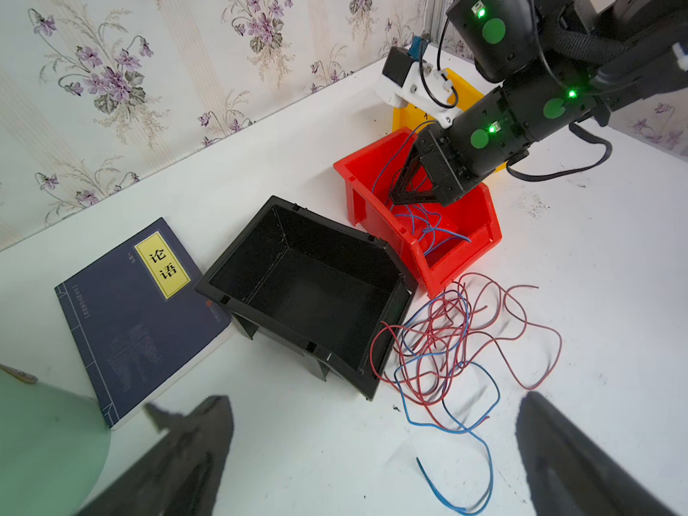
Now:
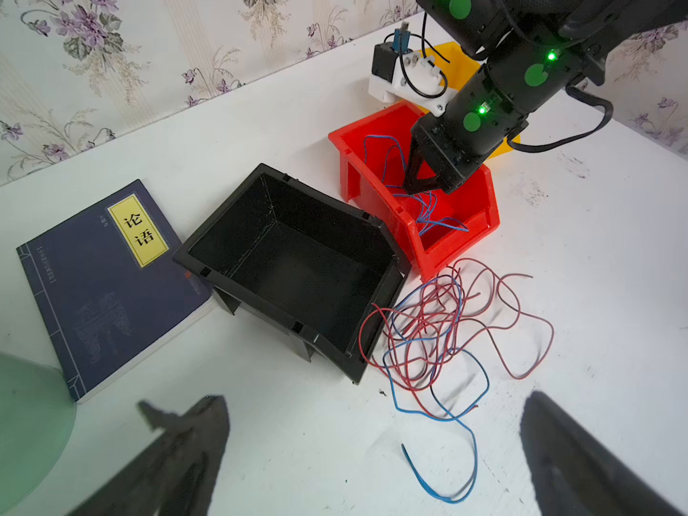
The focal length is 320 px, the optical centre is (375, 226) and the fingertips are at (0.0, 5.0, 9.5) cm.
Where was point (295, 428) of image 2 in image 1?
[313, 446]
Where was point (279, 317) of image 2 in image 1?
[294, 338]
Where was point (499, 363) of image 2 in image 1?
[509, 374]
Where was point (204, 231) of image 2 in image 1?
[222, 261]
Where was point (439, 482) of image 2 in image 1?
[455, 494]
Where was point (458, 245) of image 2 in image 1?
[462, 261]
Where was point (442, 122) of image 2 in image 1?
[448, 135]
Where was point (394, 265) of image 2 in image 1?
[401, 284]
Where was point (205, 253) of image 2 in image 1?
[224, 282]
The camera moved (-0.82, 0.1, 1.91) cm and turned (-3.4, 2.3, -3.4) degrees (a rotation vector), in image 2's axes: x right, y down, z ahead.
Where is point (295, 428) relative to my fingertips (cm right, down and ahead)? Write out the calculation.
In image 1: (313, 446)
Lens distortion: small, but non-square pixels can throw off triangulation
Estimated depth ≈ 27.4 cm
Right of the camera ≈ -6.9 cm
Down from the camera ≈ 16.2 cm
Offset = (right, down, depth) − fingertips = (-6.9, 16.2, 27.4) − (0.0, 5.0, 9.5) = (-6.9, 11.2, 17.9) cm
If I closed now, would that point be between the fingertips? no
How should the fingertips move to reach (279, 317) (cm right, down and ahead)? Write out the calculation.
In image 1: (294, 338)
Lens distortion: small
With the camera's turn undone = (294, 338) rotated by (3.4, -2.3, 3.4) degrees = (276, 313)
Parallax in y = 313 − 317 = -4 px, too small to triangulate
Estimated depth ≈ 24.5 cm
Right of the camera ≈ -7.3 cm
Down from the camera ≈ 6.5 cm
Offset = (right, down, depth) − fingertips = (-7.3, 6.5, 24.5) − (0.0, 5.0, 9.5) = (-7.3, 1.5, 15.0) cm
If I closed now, would that point be between the fingertips? no
